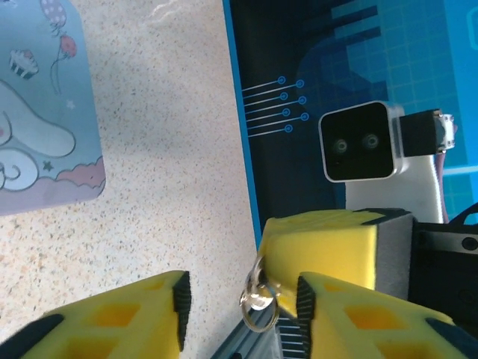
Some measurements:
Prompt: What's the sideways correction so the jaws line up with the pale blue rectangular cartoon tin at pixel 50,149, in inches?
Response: 4.2 in to the left

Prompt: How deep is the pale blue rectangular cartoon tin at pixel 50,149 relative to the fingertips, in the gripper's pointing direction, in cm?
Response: About 8.0 cm

